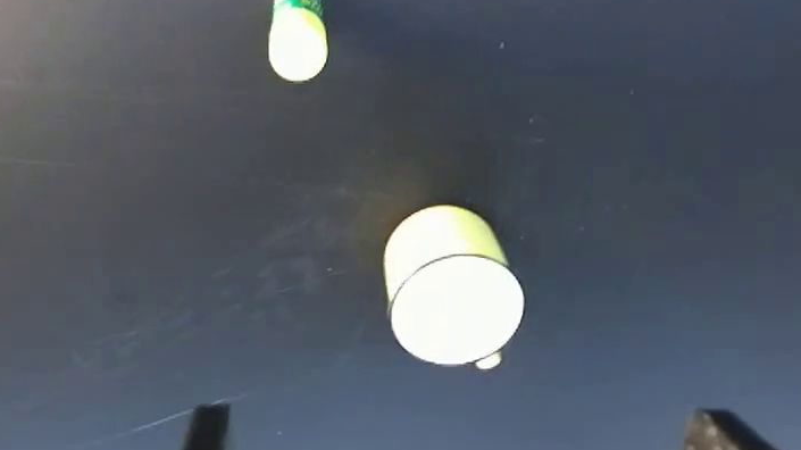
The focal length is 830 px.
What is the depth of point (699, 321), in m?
0.709
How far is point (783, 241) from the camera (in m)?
0.663
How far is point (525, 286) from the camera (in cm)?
68.5
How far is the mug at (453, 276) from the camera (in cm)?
63.2
